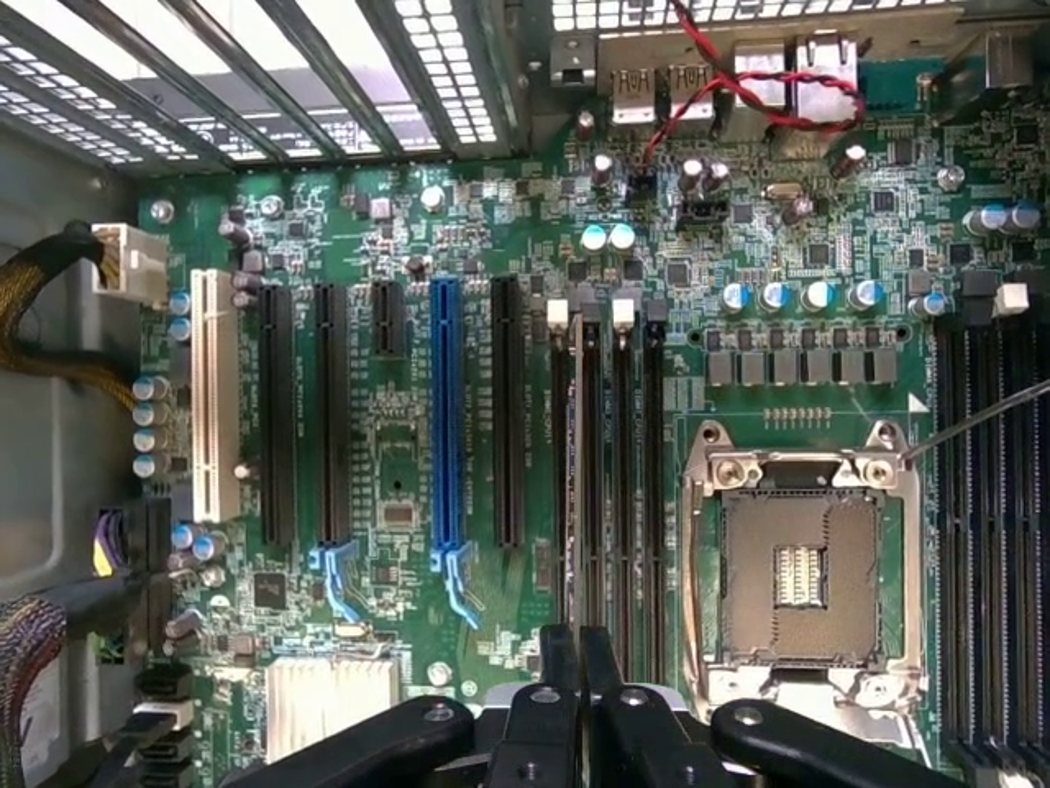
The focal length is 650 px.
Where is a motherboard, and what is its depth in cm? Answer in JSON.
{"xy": [465, 406], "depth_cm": 22.4}
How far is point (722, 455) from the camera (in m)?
0.212
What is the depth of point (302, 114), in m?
0.191
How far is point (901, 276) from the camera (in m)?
0.210
